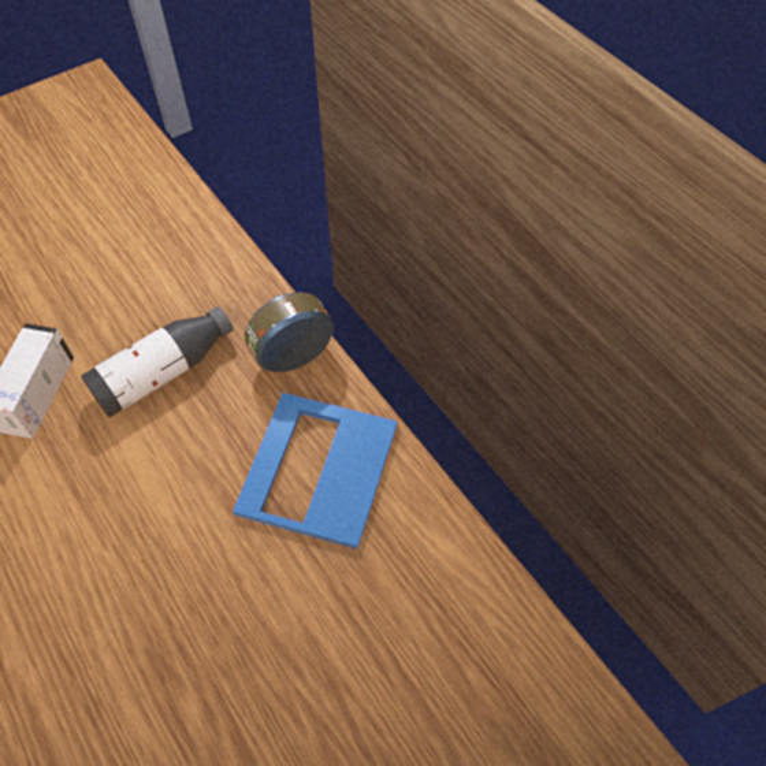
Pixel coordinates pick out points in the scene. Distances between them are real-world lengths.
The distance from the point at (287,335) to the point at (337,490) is 15.5 centimetres.
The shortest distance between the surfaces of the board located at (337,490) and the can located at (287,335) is 2.3 centimetres.
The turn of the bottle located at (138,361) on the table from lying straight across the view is 39°.
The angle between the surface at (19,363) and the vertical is 90°.
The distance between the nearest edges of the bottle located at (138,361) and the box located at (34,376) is 3.4 centimetres.
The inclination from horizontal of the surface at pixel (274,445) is 0°.
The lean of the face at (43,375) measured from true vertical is 0°.
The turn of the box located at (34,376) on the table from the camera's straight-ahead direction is 12°.
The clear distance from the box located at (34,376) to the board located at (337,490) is 21.8 centimetres.
